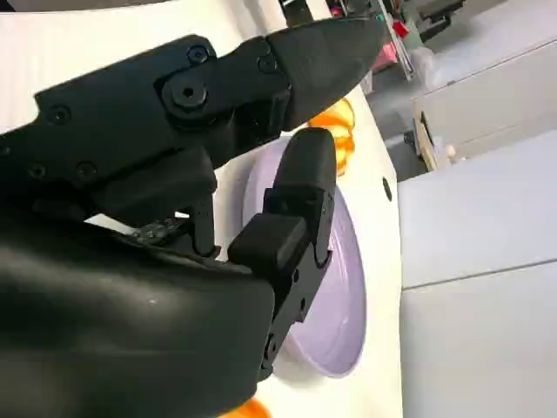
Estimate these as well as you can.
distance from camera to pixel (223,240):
0.239m
